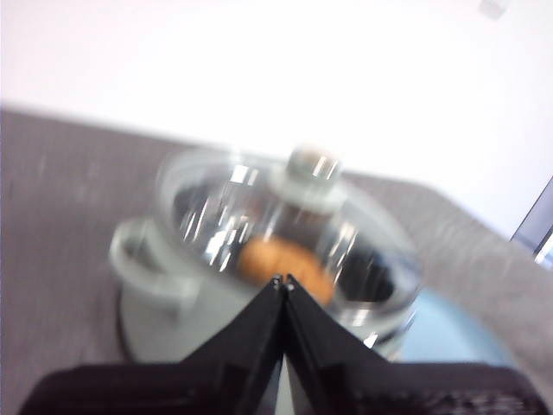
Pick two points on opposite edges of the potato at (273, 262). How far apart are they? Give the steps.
True size ≈ 9.5 cm
Opposite edges: (241, 253), (332, 280)
Size in pixels = sqrt((332 - 241)^2 + (280 - 253)^2) = 95 px
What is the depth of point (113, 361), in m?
0.330
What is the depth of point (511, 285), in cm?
75.1
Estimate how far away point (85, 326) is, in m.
0.350
